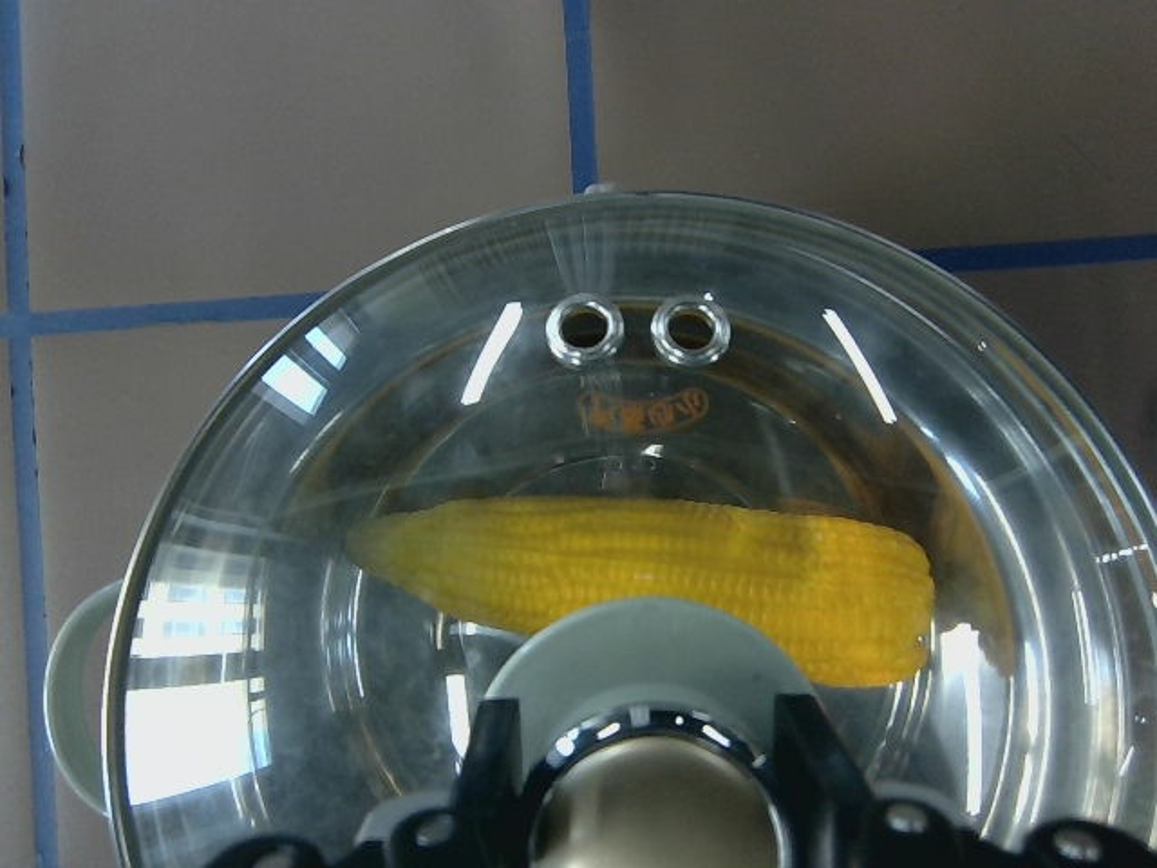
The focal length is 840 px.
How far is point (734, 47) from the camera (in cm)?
33.8
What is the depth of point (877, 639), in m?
0.237
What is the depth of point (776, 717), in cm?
14.8
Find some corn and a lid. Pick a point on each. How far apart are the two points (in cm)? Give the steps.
Corn: pixel (837, 588), depth ≈ 23.8 cm
Lid: pixel (604, 344), depth ≈ 23.2 cm
Difference in the image plane ≈ 9.6 cm
Depth difference = 23.8 − 23.2 = 0.6 cm
Distance = √(difference in the image plane² + depth difference²) = √(9.6² + 0.6²) = 9.6 cm
